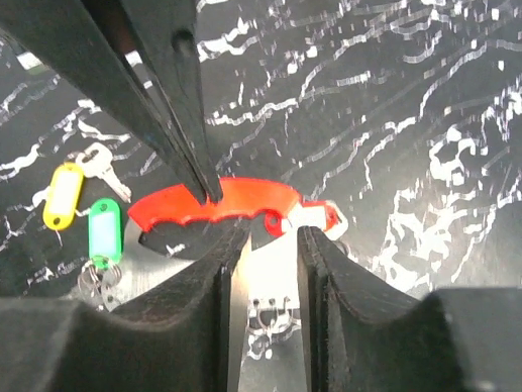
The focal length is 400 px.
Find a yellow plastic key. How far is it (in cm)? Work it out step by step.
Location: (67, 179)
Edge pixels: (54, 230), (71, 163)
Span in the image = sqrt((71 - 54)^2 + (230 - 163)^2) = 69 px
True span ≈ 4.9 cm
Distance = focal length * true span / span in the image = 400 * 4.9 / 69 = 28.4 cm
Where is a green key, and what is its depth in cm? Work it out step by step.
Location: (105, 233)
Edge pixels: (103, 198), (106, 268)
Span in the image = sqrt((106 - 103)^2 + (268 - 198)^2) = 70 px
True span ≈ 4.8 cm
Distance = focal length * true span / span in the image = 400 * 4.8 / 70 = 27.4 cm
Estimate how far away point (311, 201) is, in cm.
27.6
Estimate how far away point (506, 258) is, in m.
0.260
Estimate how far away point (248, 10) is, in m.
0.328
